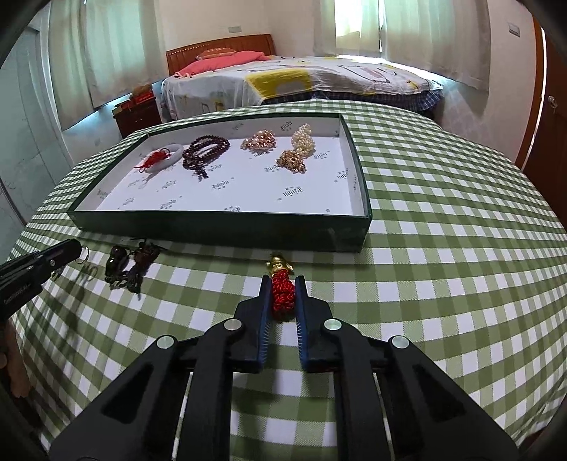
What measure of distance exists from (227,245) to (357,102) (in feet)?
1.668

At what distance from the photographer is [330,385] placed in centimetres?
9.0

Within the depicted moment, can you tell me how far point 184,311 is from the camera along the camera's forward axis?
125 mm

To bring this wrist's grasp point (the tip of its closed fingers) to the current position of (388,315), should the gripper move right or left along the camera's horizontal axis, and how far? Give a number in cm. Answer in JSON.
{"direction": "right", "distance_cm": 6.2}

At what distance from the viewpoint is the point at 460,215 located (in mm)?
165

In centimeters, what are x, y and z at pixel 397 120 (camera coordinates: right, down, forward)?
(21.7, -20.7, 33.7)

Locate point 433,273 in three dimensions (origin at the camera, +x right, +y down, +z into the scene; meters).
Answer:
(0.108, 0.032, 0.128)

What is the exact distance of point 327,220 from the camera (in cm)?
12.7

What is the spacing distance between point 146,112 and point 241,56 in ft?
3.610

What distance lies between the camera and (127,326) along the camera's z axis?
0.115 meters

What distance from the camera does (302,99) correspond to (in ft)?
1.995

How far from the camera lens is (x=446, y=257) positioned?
13.5cm

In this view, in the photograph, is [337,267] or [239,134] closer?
[337,267]

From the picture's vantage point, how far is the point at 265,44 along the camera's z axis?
206.4 centimetres

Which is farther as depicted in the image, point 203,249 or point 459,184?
point 459,184

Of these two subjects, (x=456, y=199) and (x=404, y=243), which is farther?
(x=456, y=199)

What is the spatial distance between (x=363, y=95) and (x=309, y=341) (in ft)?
3.063

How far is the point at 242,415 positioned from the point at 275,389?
0.024 metres

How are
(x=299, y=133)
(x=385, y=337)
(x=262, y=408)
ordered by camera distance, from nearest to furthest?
(x=262, y=408), (x=385, y=337), (x=299, y=133)

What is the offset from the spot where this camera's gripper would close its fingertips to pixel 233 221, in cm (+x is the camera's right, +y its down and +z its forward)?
(-3.3, -4.1, 0.9)

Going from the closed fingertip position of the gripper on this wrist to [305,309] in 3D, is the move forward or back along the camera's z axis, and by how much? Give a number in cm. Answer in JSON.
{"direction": "back", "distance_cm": 4.4}

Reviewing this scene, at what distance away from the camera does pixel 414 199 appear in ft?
0.607

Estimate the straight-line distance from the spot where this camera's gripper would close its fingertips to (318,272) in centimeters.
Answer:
2.6

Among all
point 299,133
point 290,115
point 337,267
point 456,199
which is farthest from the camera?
point 290,115

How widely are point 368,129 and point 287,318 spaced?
1.031 feet

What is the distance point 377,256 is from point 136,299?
180mm

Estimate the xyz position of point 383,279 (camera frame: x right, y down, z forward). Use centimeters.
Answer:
(6.6, 3.3, 13.2)
